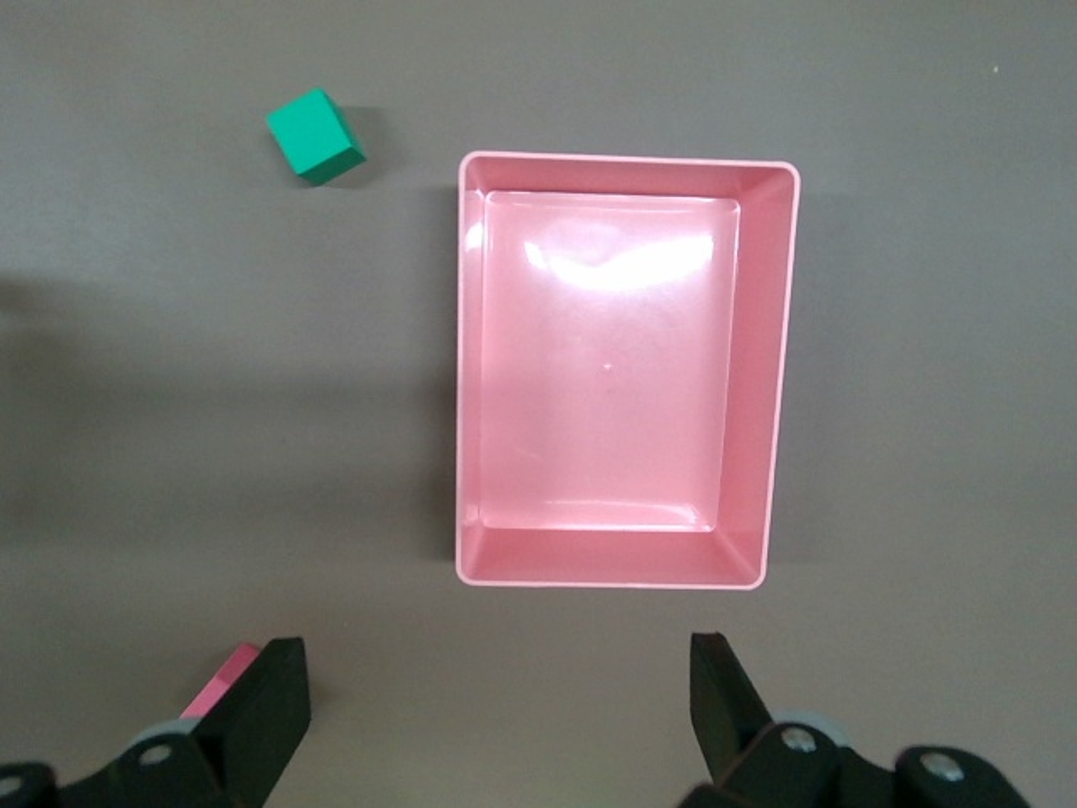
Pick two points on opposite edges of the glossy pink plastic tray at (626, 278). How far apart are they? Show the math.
Actual size ~ 32.6 cm
Opposite edges: (623, 585), (629, 159)
Size in the image = sqrt((629 - 623)**2 + (585 - 159)**2) = 426 px
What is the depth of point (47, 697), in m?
0.625
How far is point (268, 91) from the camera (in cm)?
53.3
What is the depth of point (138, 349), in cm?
56.8
